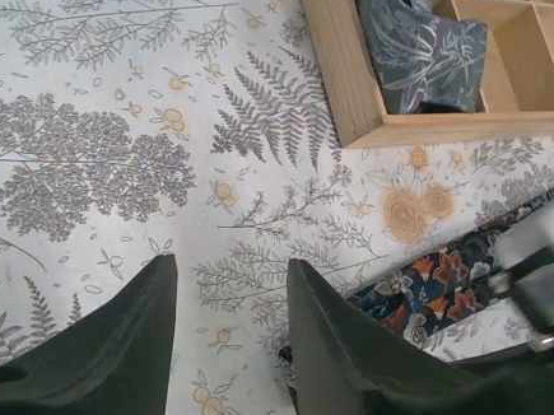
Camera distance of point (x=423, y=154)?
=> 46.3 centimeters
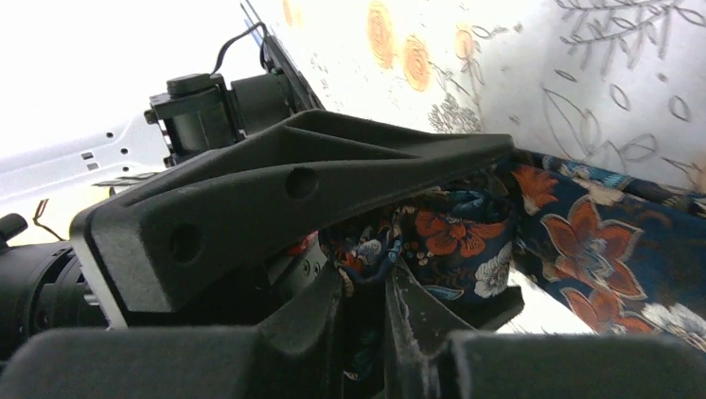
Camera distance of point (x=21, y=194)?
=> 39.2 centimeters
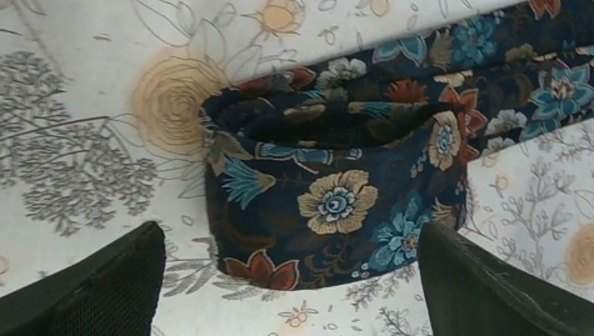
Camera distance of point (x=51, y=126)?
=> 19.6 centimeters
